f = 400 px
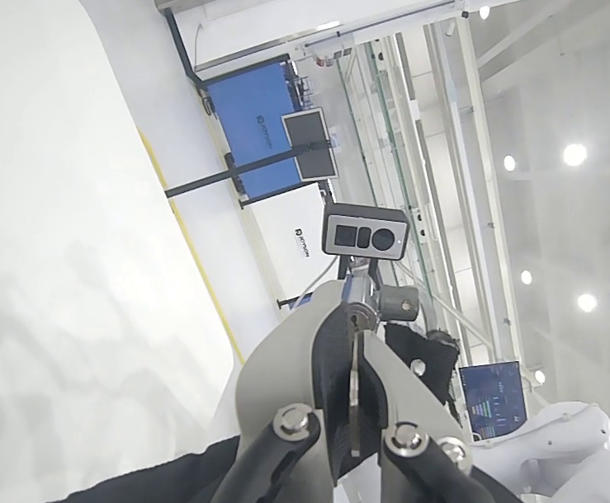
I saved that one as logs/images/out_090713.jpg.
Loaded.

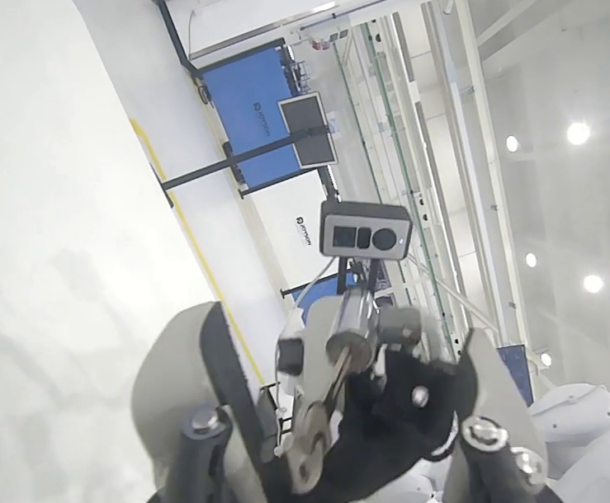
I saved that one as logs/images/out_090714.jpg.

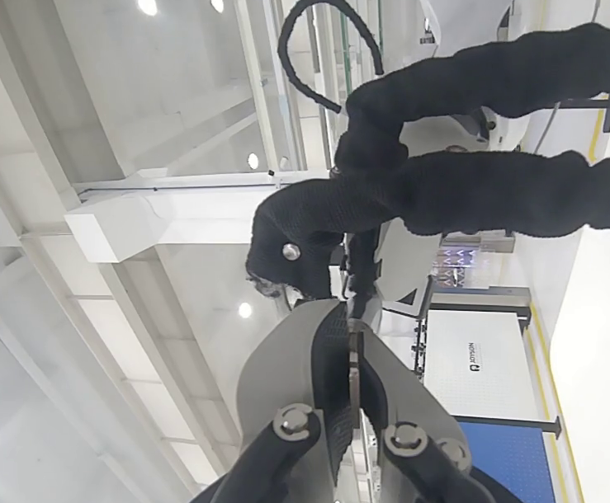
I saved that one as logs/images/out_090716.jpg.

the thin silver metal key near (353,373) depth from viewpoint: 4.2 in
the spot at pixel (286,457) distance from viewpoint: 3.1 in
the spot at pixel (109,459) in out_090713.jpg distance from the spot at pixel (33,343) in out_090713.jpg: 4.4 in
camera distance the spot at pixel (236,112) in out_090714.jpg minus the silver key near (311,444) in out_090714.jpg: 174.2 in
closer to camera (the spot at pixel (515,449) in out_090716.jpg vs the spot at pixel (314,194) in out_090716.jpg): the spot at pixel (314,194) in out_090716.jpg
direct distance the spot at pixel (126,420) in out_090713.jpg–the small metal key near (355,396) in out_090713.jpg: 13.2 in
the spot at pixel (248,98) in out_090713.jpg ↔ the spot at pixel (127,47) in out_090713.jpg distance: 59.5 in
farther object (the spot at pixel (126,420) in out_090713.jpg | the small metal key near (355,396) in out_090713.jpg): the spot at pixel (126,420) in out_090713.jpg
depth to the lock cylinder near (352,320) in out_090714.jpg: 5.7 in
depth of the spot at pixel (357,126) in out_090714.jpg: 238.0 in
